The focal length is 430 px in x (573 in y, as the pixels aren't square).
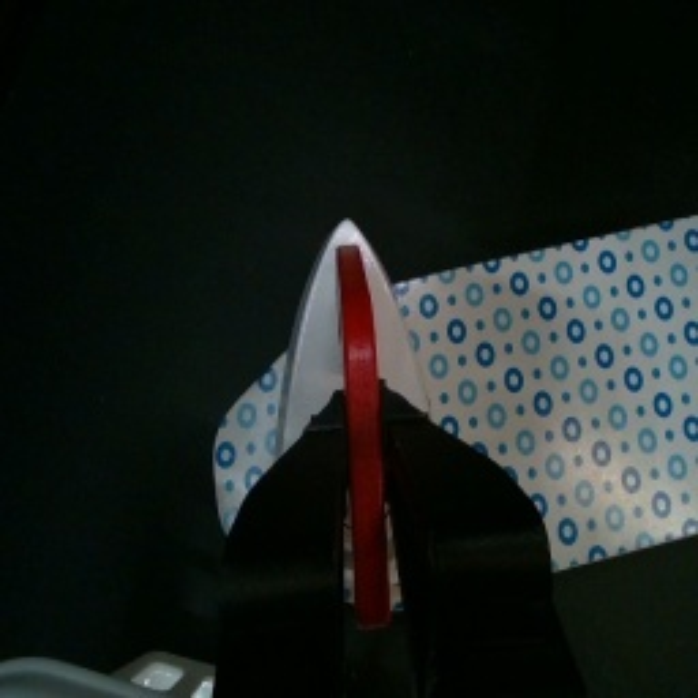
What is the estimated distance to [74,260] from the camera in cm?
22.4

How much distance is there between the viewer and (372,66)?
237 millimetres

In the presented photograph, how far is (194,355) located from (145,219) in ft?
0.204

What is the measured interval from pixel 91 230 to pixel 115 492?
10.4 cm

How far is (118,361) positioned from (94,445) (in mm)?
34

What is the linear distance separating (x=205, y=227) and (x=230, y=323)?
4.1 cm

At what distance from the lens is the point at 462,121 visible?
0.234m

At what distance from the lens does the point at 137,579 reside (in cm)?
20.9

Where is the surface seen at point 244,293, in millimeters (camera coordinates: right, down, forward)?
(-55, -23, 223)

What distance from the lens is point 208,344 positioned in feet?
0.720

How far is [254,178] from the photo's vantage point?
0.229 m

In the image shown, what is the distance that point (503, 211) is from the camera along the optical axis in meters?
0.228

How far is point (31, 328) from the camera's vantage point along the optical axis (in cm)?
22.1

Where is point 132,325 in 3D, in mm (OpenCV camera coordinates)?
(-113, -10, 220)

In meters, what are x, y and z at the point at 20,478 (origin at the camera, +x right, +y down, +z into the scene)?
(-0.166, 0.048, 0.212)

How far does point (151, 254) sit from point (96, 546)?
0.373 ft

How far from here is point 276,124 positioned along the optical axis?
9.16 inches

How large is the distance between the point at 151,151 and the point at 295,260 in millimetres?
92
